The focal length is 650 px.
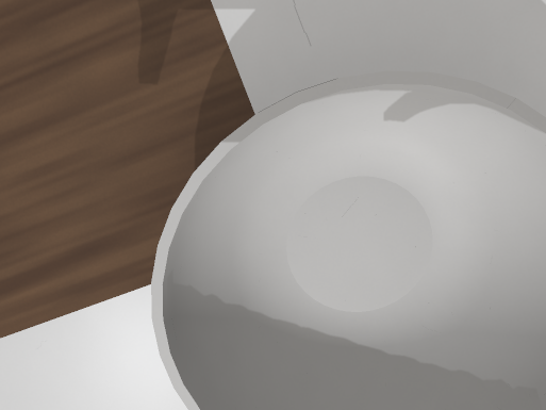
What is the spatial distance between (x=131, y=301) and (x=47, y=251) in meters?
0.033

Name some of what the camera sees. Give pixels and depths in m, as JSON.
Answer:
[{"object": "bowl", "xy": [387, 275], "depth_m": 0.219}]

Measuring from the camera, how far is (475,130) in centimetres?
18.5

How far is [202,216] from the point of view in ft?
0.614

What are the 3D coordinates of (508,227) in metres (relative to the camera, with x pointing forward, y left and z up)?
(0.203, -0.072, -0.007)

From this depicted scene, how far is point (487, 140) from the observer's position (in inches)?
7.33

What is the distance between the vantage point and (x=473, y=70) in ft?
0.665

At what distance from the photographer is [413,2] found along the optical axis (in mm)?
196

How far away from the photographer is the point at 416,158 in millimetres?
205

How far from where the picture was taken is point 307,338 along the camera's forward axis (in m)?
0.222

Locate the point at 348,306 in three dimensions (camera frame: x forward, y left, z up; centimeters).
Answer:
(22.2, -2.5, -3.4)

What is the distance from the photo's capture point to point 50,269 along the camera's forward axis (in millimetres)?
219
